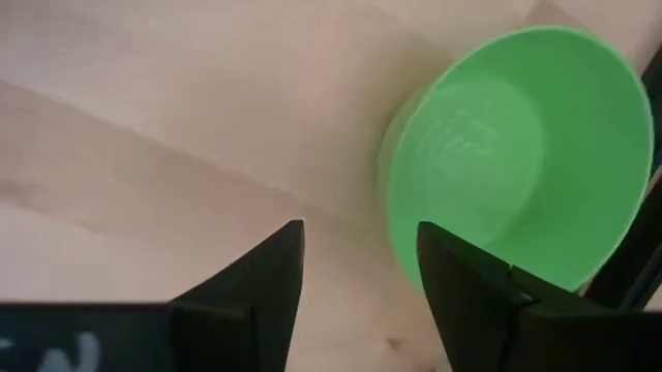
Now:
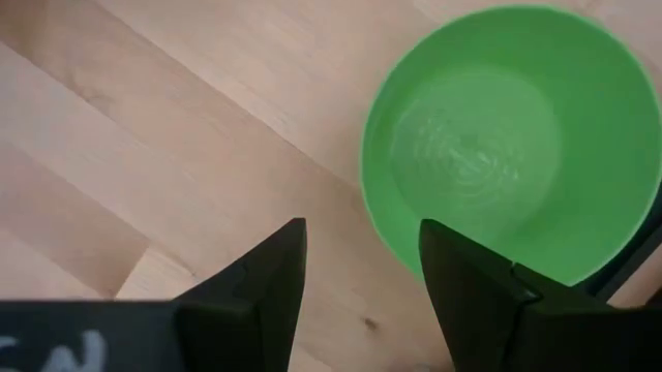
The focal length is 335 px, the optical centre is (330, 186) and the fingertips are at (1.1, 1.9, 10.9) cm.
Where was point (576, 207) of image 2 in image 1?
[568, 205]
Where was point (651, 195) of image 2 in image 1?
[639, 195]
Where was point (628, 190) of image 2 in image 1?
[618, 190]
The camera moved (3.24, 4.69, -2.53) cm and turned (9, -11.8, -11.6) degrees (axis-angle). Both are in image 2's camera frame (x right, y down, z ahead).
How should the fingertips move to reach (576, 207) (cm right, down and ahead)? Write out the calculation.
Same point in image 1: (568, 205)
Lens distortion: small
With the camera's turn undone = (568, 205) rotated by (-9, 11.8, 11.6) degrees = (686, 336)
Disparity in y = 336 - 207 = 129 px
Pixels from centre = 336 - 186 = 150 px
Depth = (focal length * move down - pixels from centre * move ahead) / disparity = (335 * 4.69 - 150 * (-2.53)) / 129 = (1571.15 - (-379.5)) / 129 = 1950.65 / 129 = 15.1 cm
Right of the camera = (x - centre x) * depth / focal length = (576 - 330) * 15.1 / 335 = 11.1 cm
Down from the camera = (y - centre y) * depth / focal length = (207 - 186) * 15.1 / 335 = 0.9 cm
From the fingertips = (right, down, depth) - fingertips = (11.1, 0.9, 15.1) - (1.1, 1.9, 10.9) = (10.0, -1.0, 4.2) cm
Is that point where the fingertips would close? no
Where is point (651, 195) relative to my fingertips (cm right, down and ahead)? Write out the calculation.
Same point in image 1: (639, 195)
Lens distortion: small
With the camera's turn undone = (639, 195) rotated by (-9, 11.8, 11.6) degrees = (798, 348)
Disparity in y = 348 - 195 = 153 px
Pixels from centre = 348 - 186 = 162 px
Depth = (focal length * move down - pixels from centre * move ahead) / disparity = (335 * 4.69 - 162 * (-2.53)) / 153 = (1571.15 - (-409.86)) / 153 = 1981.01 / 153 = 12.9 cm
Right of the camera = (x - centre x) * depth / focal length = (651 - 330) * 12.9 / 335 = 12.4 cm
Down from the camera = (y - centre y) * depth / focal length = (195 - 186) * 12.9 / 335 = 0.3 cm
From the fingertips = (right, down, depth) - fingertips = (12.4, 0.3, 12.9) - (1.1, 1.9, 10.9) = (11.3, -1.6, 2.0) cm
Is that point where the fingertips would close? no
